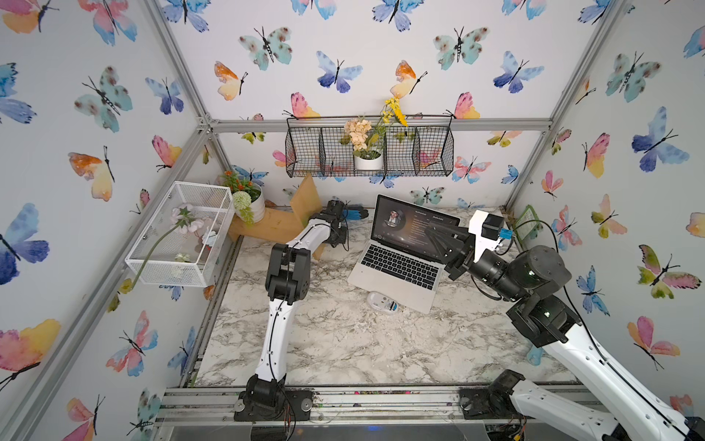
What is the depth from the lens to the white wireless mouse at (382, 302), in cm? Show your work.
True size: about 10.8 cm
Opposite edges: (367, 296), (397, 308)
Apparent size = sqrt((397 - 367)^2 + (308 - 296)^2) = 32 px
Focal length: about 280 px
Depth = focal length * true size / apparent size = 280 * 10.8 / 32 = 94.5 cm
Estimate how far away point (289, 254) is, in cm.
68.5
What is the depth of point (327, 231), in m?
0.815
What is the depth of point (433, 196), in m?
1.202
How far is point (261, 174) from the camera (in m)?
1.142
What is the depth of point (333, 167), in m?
1.114
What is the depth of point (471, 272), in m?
0.515
